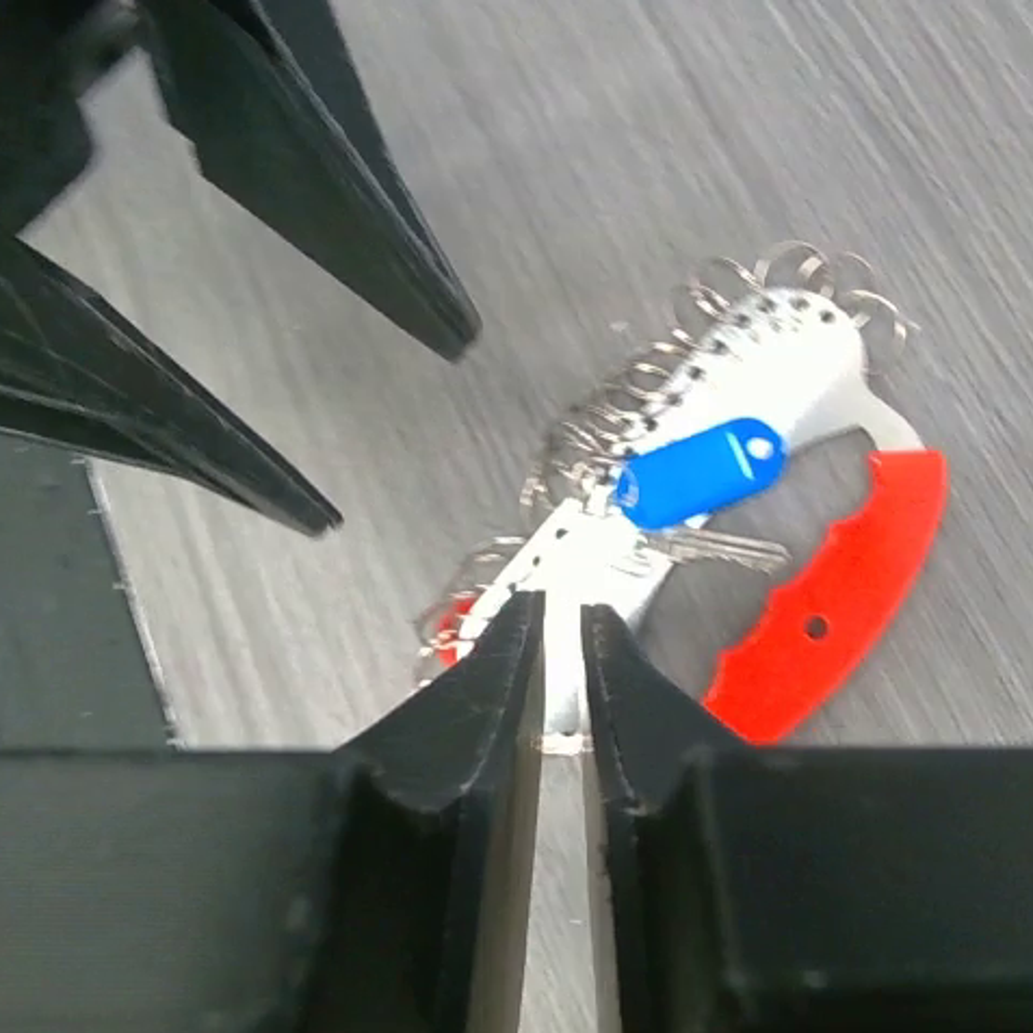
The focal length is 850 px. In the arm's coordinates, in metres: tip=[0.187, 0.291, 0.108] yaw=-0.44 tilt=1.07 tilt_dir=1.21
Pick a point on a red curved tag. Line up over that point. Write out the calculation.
Red curved tag: at (832, 611)
Where the gripper would land: (612, 645)
Offset right in the image: about 0.060 m
Offset up in the image: about 0.008 m
Image right, in the arm's axes = (cos(yaw), sin(yaw)) = (cos(-0.44), sin(-0.44)) = (0.905, -0.426)
Image up, in the arm's axes = (-sin(yaw), cos(yaw)) = (0.426, 0.905)
Move = offset right * image right + offset up * image up = 0.060 * (0.905, -0.426) + 0.008 * (0.426, 0.905) = (0.058, -0.018) m
New position = tip + move = (0.187, 0.291) + (0.058, -0.018) = (0.245, 0.273) m
Length of the move = sqrt(0.058^2 + (-0.018)^2) = 0.061 m
Lined up already (within 0.02 m)? 0.061 >= 0.02, so no
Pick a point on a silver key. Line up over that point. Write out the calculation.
Silver key: at (687, 546)
Where the gripper would land: (612, 645)
Offset right in the image: about 0.022 m
Offset up in the image: about 0.028 m
Image right, in the arm's axes = (cos(yaw), sin(yaw)) = (cos(-0.44), sin(-0.44)) = (0.905, -0.426)
Image up, in the arm's axes = (-sin(yaw), cos(yaw)) = (0.426, 0.905)
Move = offset right * image right + offset up * image up = 0.022 * (0.905, -0.426) + 0.028 * (0.426, 0.905) = (0.032, 0.016) m
New position = tip + move = (0.187, 0.291) + (0.032, 0.016) = (0.219, 0.307) m
Length of the move = sqrt(0.032^2 + 0.016^2) = 0.036 m
Lined up already (within 0.02 m)? 0.036 >= 0.02, so no
